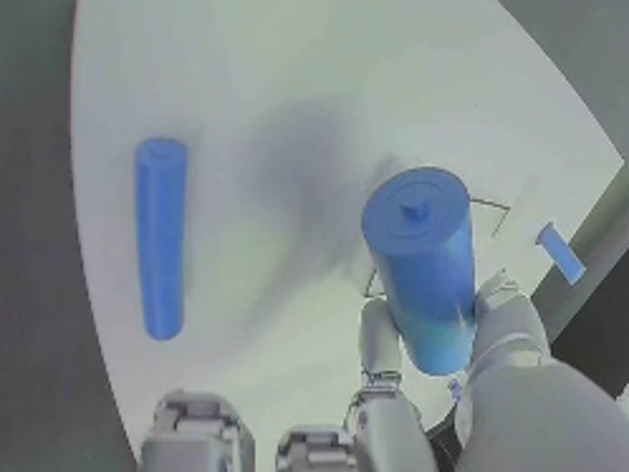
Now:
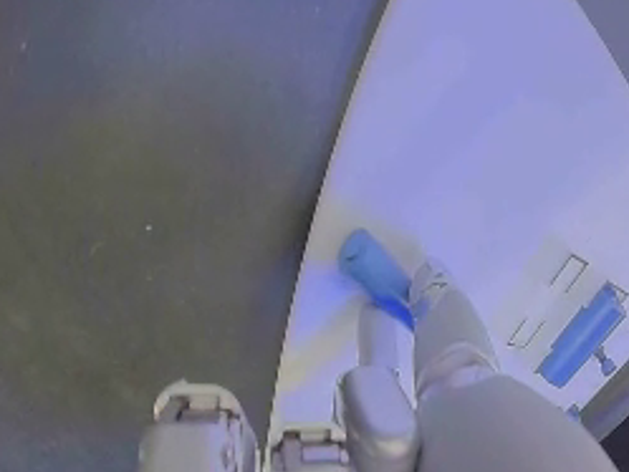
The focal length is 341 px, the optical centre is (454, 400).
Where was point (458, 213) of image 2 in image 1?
[250, 180]
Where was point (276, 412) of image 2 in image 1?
[135, 443]
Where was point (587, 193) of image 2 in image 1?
[429, 107]
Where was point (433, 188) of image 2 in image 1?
[206, 165]
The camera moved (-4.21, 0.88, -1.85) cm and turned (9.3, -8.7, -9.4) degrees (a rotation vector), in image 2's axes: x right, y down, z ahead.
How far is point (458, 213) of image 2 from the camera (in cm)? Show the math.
Match in image 1: (250, 180)
Lens distortion: too large to triangulate
Depth ≈ 12.2 cm
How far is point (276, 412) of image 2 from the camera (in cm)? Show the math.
Match in image 1: (135, 443)
Lens distortion: too large to triangulate
Depth ≈ 15.0 cm
